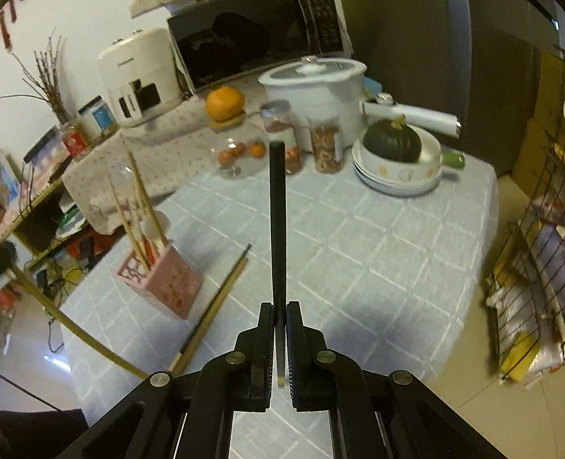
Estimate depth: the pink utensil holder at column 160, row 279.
0.273 meters
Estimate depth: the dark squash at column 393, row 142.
0.341 meters
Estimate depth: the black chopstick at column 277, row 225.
0.099 meters
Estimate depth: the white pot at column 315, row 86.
0.392 meters
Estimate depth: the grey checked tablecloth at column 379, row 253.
0.327 meters
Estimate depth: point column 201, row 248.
0.408 meters
